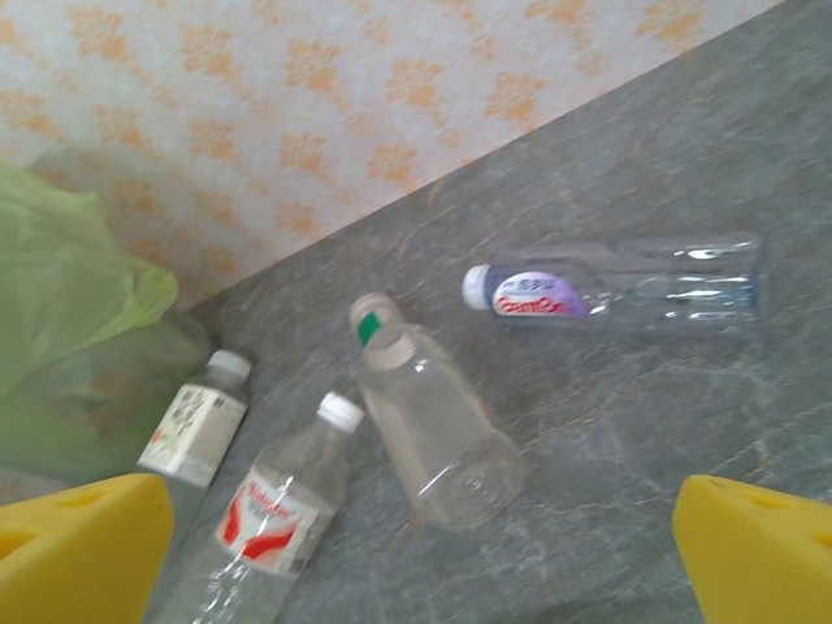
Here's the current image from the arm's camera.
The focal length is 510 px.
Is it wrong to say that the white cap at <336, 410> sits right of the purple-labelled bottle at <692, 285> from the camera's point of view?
yes
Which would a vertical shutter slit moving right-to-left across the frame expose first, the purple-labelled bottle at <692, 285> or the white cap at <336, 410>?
the purple-labelled bottle
